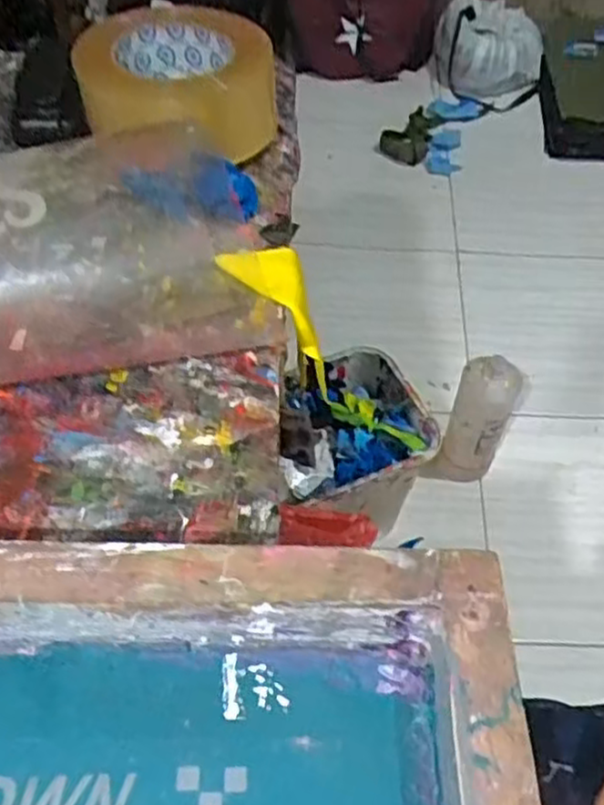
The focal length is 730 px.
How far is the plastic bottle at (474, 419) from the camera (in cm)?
107.3
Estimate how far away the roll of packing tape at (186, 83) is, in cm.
47.9
